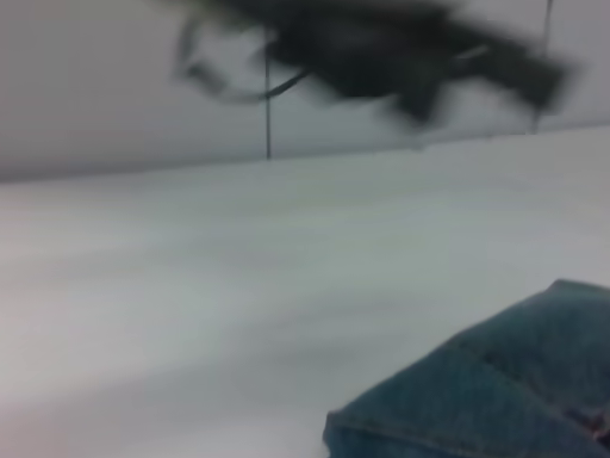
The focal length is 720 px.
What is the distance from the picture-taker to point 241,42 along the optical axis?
820 millimetres

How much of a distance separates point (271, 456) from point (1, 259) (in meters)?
0.343

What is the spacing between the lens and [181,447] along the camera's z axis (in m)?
0.383

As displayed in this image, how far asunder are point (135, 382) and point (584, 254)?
384 mm

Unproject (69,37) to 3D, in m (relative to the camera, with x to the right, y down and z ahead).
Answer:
(-0.248, -0.201, 0.766)

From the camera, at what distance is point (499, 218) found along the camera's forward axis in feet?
2.269

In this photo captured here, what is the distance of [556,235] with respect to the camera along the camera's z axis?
0.650 m

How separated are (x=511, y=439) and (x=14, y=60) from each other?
0.632m

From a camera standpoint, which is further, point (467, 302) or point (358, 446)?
point (467, 302)

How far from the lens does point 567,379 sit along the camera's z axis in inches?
16.43

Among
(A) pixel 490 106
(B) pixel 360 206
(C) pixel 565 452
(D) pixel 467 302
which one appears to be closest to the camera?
(C) pixel 565 452

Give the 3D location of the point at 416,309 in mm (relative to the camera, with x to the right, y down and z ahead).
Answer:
(81, 59, 526)

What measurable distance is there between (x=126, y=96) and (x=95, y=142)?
64 mm

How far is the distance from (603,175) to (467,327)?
15.52 inches

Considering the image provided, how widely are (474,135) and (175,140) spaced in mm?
397

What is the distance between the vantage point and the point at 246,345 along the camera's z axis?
0.481m

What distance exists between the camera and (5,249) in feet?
2.057

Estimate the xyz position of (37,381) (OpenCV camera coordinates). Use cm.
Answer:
(-16.3, 9.3, 44.3)

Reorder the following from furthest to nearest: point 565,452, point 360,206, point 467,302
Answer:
point 360,206, point 467,302, point 565,452

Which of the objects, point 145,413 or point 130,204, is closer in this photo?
point 145,413

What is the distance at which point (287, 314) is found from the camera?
520mm

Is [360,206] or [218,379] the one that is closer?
[218,379]

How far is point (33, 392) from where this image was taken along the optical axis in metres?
0.430
